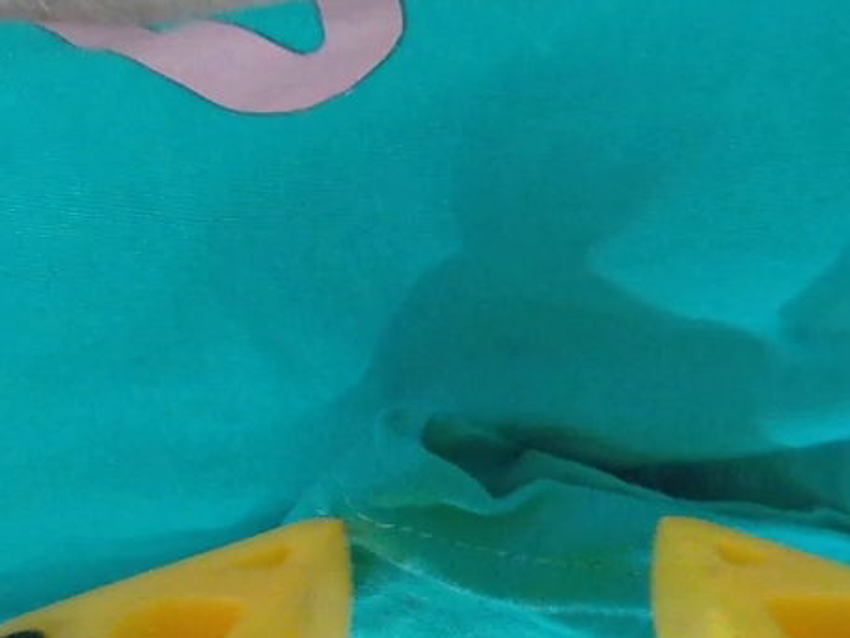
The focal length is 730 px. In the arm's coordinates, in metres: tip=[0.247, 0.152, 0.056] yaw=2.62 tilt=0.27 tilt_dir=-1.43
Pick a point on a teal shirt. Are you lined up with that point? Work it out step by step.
Teal shirt: pixel (513, 508)
Spot straight below the gripper: (516, 503)
Gap right in the image ≈ 0.000 m
Gap up in the image ≈ -0.001 m
Image right, in the arm's axes = (cos(yaw), sin(yaw)) = (cos(2.62), sin(2.62)) = (-0.867, 0.498)
Image up, in the arm's axes = (-sin(yaw), cos(yaw)) = (-0.498, -0.867)
Move = gap right × image right + gap up × image up = 0.000 × (-0.867, 0.498) + (-0.001) × (-0.498, -0.867) = (0.000, 0.001) m
Target = tip + move = (0.247, 0.152) + (0.000, 0.001) = (0.247, 0.153) m
Distance to move = √(0.000² + 0.001²) = 0.001 m
Lined up (within 0.02 m)? 0.001 < 0.02, so yes
